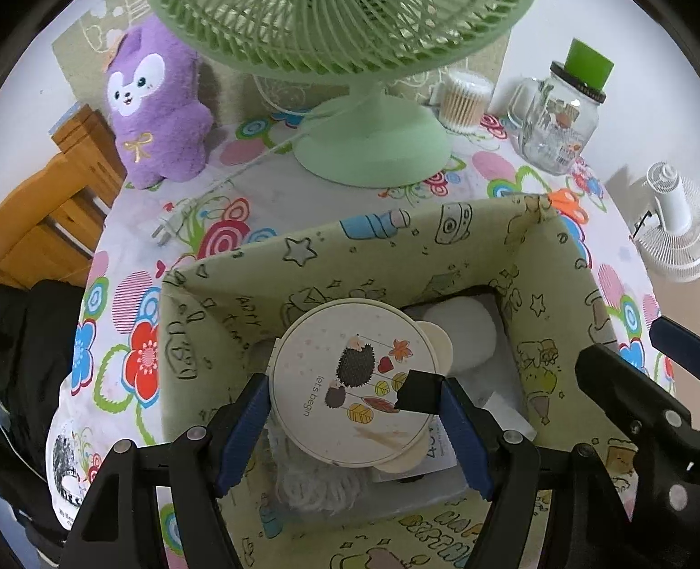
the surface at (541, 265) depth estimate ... 13 cm
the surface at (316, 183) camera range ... 25 cm
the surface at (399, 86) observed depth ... 31 cm
